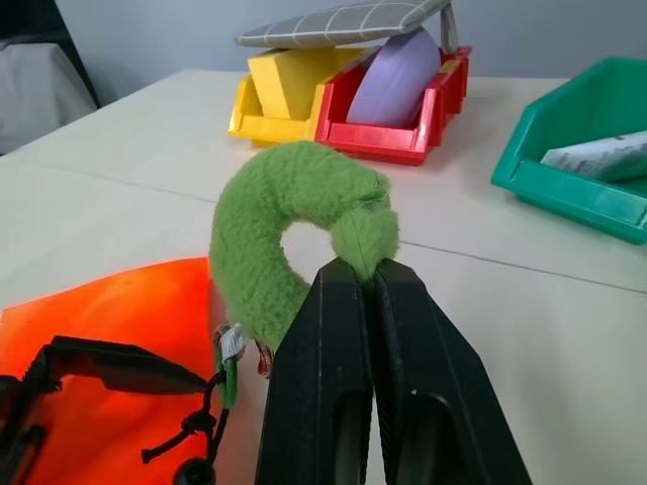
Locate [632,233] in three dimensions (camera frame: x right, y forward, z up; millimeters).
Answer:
(217, 275, 5)

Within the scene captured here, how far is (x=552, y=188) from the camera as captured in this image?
303mm

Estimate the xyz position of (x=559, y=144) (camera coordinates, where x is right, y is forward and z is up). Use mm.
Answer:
(228, 376, 91)

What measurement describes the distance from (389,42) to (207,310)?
304 mm

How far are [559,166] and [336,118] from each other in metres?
0.225

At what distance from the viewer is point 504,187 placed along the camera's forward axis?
32.6 centimetres

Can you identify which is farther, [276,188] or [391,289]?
[276,188]

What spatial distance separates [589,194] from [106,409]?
343 mm

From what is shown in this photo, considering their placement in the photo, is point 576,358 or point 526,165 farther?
point 526,165

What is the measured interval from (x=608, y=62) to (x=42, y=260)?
0.579 meters

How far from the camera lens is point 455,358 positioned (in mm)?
64

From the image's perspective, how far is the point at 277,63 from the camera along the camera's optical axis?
0.444 m

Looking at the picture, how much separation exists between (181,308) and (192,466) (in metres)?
0.134

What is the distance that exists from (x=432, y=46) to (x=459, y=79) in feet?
0.241

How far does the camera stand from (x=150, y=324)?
26.4cm

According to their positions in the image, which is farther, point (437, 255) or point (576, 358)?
point (437, 255)

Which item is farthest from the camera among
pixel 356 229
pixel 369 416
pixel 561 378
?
pixel 561 378

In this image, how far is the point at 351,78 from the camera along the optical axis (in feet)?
1.513

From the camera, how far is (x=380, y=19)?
0.362 metres

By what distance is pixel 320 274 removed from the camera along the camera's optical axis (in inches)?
3.48

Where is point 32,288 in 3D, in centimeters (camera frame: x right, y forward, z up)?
(-25.4, 35.3, -4.2)

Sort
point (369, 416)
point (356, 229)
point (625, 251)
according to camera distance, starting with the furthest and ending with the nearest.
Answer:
point (625, 251) > point (356, 229) > point (369, 416)

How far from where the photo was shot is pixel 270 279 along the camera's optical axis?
97mm
